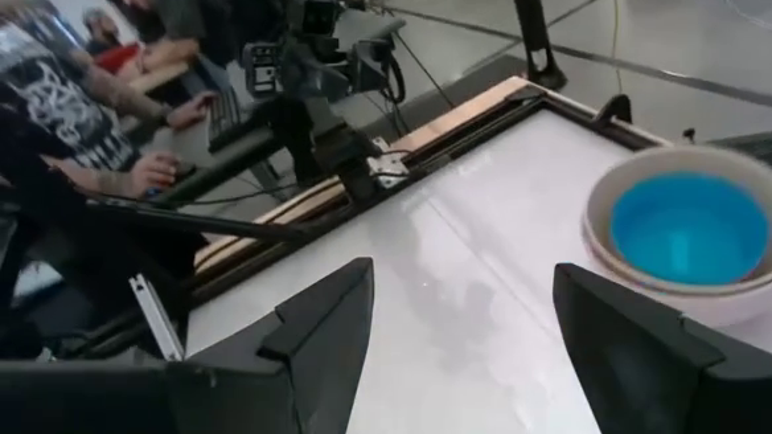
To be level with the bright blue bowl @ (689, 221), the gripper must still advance 0.302 metres.
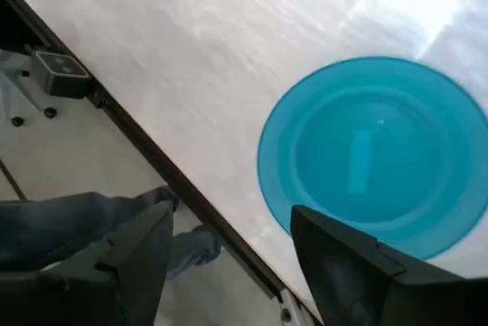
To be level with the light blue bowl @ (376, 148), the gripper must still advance 0.103 metres.
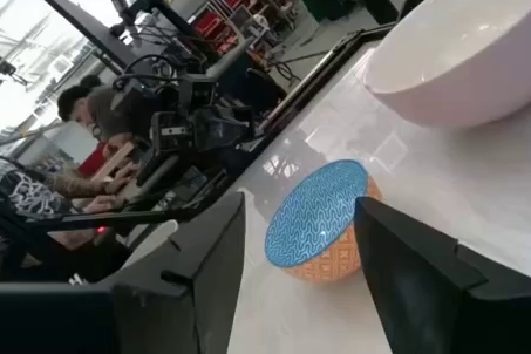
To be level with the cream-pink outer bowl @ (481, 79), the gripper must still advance 0.184 metres.
